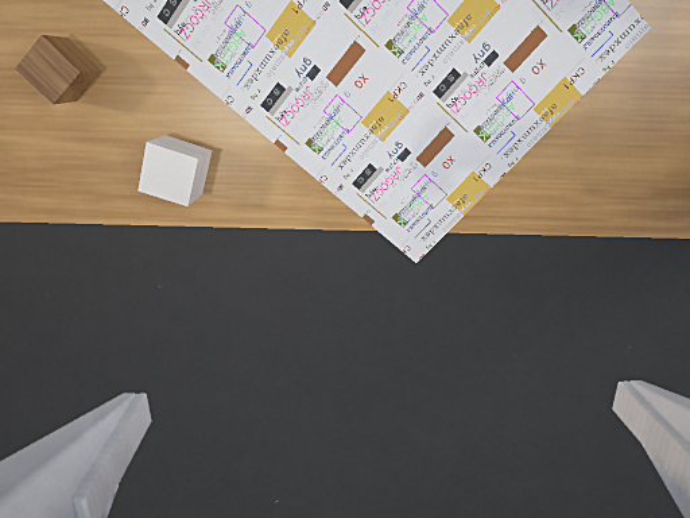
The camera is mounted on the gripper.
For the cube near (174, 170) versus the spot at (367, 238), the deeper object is the spot at (367, 238).
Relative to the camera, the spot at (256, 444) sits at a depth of 426 millimeters.
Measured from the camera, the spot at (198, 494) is 450 millimeters away.
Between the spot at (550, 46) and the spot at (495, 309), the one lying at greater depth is the spot at (495, 309).
